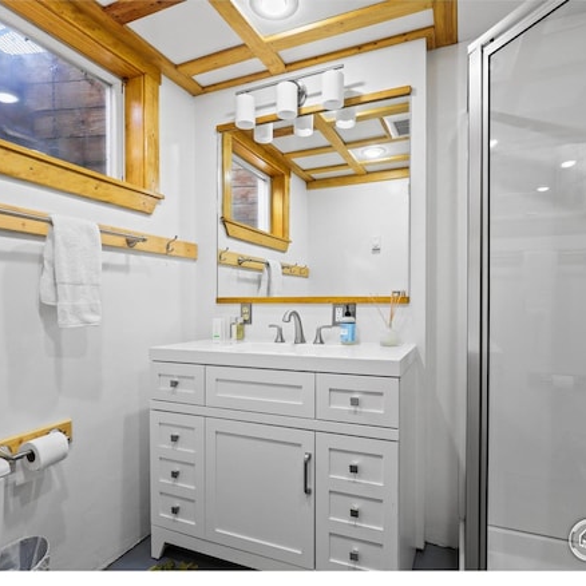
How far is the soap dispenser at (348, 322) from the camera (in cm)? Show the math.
Opposite edges: (345, 305), (349, 344)
Real size: about 17.8 cm
Size in pixels = sqrt((349 - 345)^2 + (344 - 305)^2) = 39 px
Focal length: about 390 px
Depth = focal length * real size / size in pixels = 390 * 17.8 / 39 = 178.0 cm
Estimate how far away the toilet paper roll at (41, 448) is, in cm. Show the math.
Opposite edges: (22, 461), (69, 441)
Real size: about 17.2 cm
Size in pixels = sqrt((69 - 22)^2 + (461 - 441)^2) = 51 px
Depth = focal length * real size / size in pixels = 390 * 17.2 / 51 = 131.5 cm
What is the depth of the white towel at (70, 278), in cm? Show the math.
Opposite edges: (71, 217), (69, 328)
Real size: about 38.9 cm
Size in pixels = sqrt((71 - 69)^2 + (328 - 217)^2) = 111 px
Depth = focal length * real size / size in pixels = 390 * 38.9 / 111 = 136.7 cm
